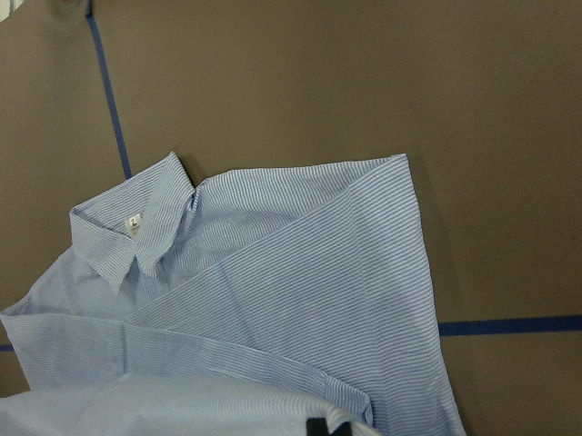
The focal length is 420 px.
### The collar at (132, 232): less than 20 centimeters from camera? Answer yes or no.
No

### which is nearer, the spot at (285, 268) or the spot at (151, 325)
spot at (285, 268)

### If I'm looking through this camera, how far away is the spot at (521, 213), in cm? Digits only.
26

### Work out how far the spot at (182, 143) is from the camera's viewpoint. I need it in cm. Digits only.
39

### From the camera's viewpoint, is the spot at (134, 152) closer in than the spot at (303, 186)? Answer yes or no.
No

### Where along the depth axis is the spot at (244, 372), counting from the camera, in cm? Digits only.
38

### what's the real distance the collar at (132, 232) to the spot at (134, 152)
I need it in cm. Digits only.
8

